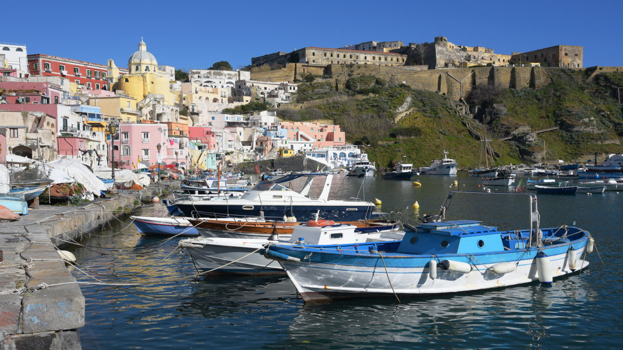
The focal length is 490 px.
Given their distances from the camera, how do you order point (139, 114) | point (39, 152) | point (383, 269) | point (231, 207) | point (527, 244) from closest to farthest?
point (383, 269), point (527, 244), point (231, 207), point (39, 152), point (139, 114)

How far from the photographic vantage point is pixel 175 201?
78.7ft

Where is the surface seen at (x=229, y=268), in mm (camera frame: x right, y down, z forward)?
(-2364, 2701, 14281)

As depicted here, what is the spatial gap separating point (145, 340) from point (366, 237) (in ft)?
23.3

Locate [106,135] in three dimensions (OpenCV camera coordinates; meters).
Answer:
(-21.98, -4.28, 52.88)

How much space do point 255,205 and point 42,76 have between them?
50529mm

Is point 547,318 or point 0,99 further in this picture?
point 0,99

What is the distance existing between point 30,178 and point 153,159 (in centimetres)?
3273

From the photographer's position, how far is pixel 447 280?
39.1ft

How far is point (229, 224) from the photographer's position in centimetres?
1639

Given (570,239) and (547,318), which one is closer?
(547,318)

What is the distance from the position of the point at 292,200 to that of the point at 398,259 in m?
8.70

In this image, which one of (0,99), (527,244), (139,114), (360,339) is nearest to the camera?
(360,339)

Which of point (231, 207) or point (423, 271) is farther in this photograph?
point (231, 207)

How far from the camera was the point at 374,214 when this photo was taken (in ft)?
68.5

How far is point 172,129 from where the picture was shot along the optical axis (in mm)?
63750

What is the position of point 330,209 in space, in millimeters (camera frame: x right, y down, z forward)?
(787, 1406, 19969)

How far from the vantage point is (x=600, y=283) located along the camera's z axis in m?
13.8

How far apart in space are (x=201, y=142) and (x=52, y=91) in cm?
2345

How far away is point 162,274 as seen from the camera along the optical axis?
14727 mm

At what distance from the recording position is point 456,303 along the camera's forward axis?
1175 centimetres

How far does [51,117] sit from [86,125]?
8.10 meters

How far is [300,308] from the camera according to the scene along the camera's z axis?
11.5 meters
